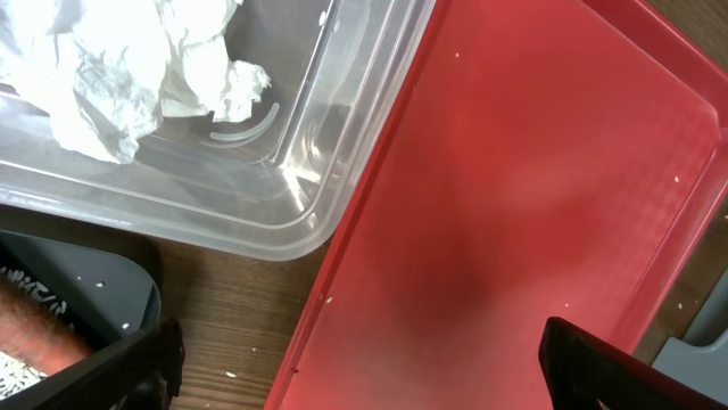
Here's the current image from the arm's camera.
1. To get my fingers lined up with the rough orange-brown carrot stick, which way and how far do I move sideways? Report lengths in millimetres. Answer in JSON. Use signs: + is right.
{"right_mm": -162}
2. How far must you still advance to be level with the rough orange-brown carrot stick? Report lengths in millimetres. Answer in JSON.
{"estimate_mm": 63}
